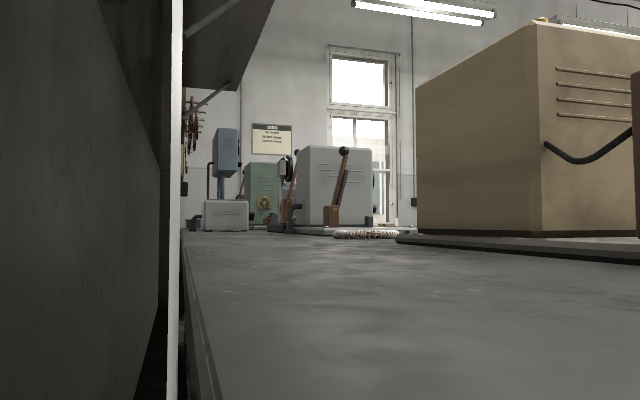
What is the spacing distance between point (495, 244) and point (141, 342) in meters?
2.546

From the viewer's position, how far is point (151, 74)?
10.139ft

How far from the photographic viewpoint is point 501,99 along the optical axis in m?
0.491

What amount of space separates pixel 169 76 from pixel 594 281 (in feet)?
16.183

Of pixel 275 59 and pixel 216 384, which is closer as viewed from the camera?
pixel 216 384

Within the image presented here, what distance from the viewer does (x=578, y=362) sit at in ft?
0.321

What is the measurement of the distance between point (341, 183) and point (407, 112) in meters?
4.206

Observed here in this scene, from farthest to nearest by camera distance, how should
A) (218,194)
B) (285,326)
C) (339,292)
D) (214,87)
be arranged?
(218,194)
(214,87)
(339,292)
(285,326)

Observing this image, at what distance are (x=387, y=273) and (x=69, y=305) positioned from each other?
2.634ft

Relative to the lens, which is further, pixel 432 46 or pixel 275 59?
pixel 432 46

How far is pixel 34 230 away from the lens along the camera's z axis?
648mm

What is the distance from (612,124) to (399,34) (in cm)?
506.1

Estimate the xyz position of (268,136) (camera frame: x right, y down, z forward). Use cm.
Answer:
(-53.2, -65.6, 463.0)

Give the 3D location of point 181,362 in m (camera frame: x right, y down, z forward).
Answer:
(-0.831, 0.975, 2.691)

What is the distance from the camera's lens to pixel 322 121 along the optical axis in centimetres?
482.5

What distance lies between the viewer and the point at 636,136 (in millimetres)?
345

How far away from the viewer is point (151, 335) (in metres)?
3.345

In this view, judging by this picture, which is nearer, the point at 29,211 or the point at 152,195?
the point at 29,211

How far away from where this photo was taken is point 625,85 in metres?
0.486

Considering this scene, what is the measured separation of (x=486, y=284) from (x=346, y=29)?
5.124m

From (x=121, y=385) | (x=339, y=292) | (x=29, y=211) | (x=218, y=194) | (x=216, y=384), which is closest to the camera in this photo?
(x=216, y=384)

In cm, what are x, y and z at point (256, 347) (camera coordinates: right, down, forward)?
(-1.6, 3.6, 11.0)

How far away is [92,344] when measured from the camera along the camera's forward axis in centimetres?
109.8
